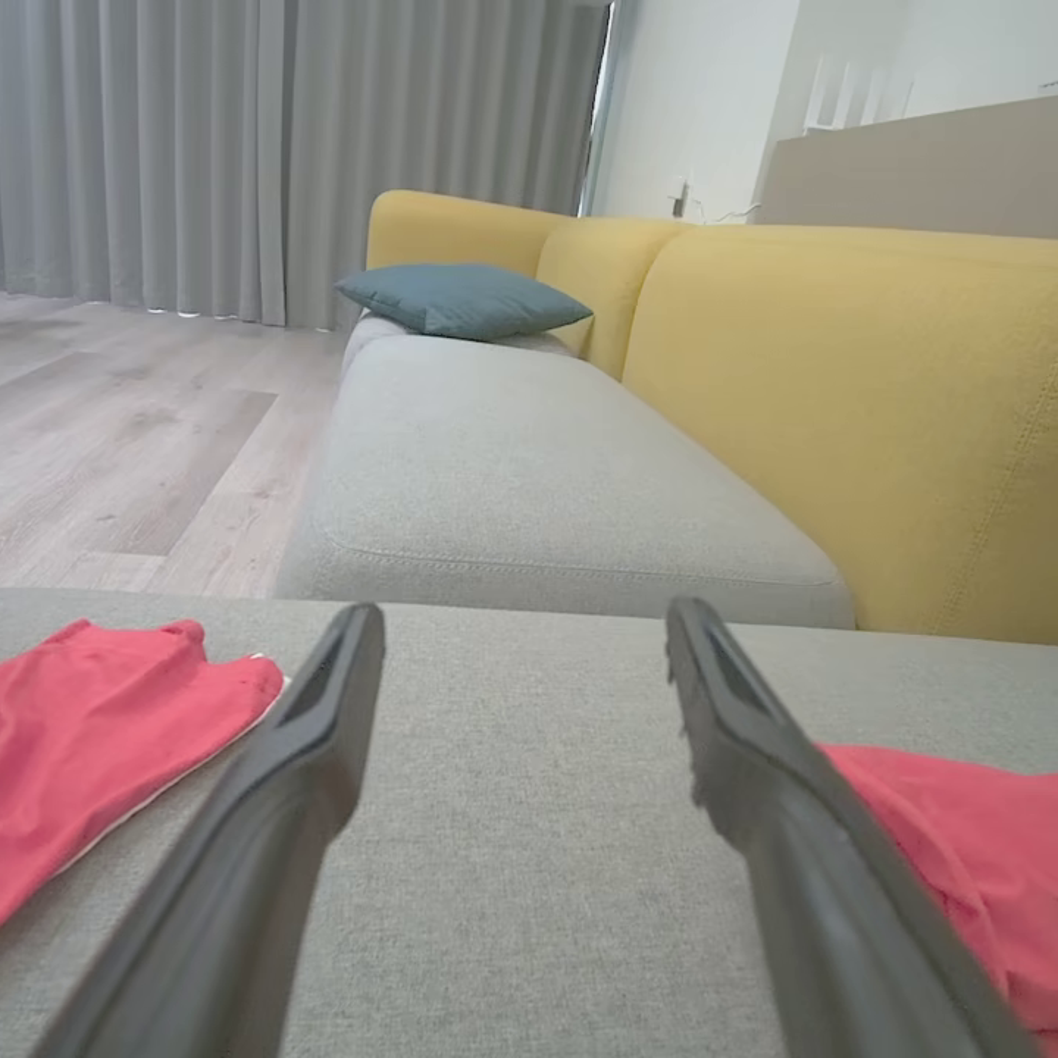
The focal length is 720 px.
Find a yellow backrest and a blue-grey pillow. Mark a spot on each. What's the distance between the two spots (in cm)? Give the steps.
Yellow backrest: pixel (994, 401), depth ≈ 63.0 cm
Blue-grey pillow: pixel (478, 303), depth ≈ 165.3 cm
Gap across the image ≈ 68.9 cm
Depth gap = 165.3 - 63.0 = 102.3 cm
Total distance = √(gap across the image² + depth gap²) = √(68.9² + 102.3²) = 123.3 cm
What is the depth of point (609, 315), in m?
1.75
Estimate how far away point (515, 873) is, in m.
0.27
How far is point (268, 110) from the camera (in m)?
3.13
